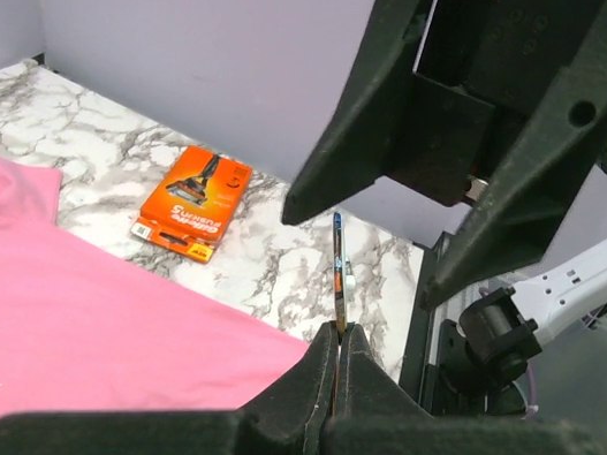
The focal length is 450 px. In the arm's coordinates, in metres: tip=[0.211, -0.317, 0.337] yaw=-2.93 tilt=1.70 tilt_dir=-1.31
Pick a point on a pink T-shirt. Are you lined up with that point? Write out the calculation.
Pink T-shirt: pixel (95, 334)
Spot straight below the gripper: below the picture
Error right in the picture ≈ -0.162 m
Error up in the picture ≈ 0.194 m
Picture right, in the arm's axes = (cos(yaw), sin(yaw)) = (cos(-2.93), sin(-2.93)) = (-0.978, -0.210)
Picture up, in the arm's axes = (-sin(yaw), cos(yaw)) = (0.210, -0.978)
Move = error right × picture right + error up × picture up = -0.162 × (-0.978, -0.210) + 0.194 × (0.210, -0.978) = (0.199, -0.156) m
New position = tip + move = (0.211, -0.317) + (0.199, -0.156) = (0.410, -0.473) m
Distance to move = √(0.199² + (-0.156)²) = 0.253 m
Lined up (within 0.02 m)? 0.253 ≥ 0.02, so no
